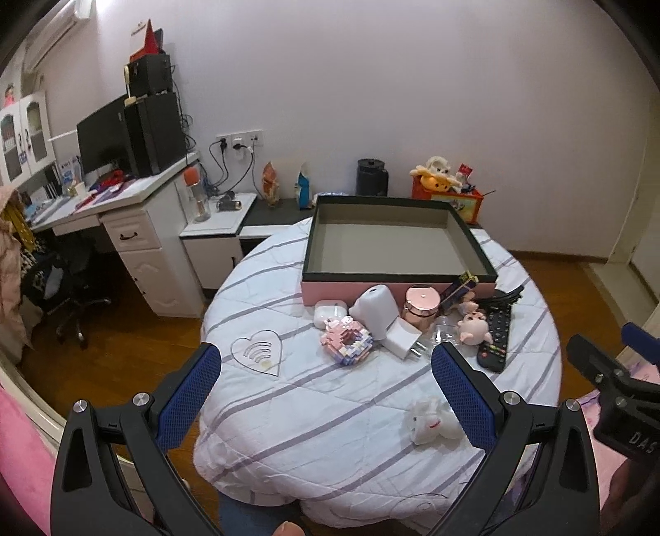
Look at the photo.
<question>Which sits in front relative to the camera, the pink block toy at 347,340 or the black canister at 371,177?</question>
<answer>pink block toy</answer>
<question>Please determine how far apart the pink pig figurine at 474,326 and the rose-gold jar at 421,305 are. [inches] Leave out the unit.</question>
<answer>3.1</answer>
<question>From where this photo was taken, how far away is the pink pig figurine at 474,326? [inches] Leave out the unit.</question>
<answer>10.8</answer>
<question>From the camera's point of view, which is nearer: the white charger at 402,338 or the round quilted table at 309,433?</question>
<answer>round quilted table</answer>
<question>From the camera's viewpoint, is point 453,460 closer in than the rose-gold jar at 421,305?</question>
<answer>Yes.</answer>
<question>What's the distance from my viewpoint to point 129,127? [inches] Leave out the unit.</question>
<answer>28.4</answer>
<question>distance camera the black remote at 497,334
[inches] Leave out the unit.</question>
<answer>11.1</answer>
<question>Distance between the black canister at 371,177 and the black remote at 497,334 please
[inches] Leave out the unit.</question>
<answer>38.2</answer>
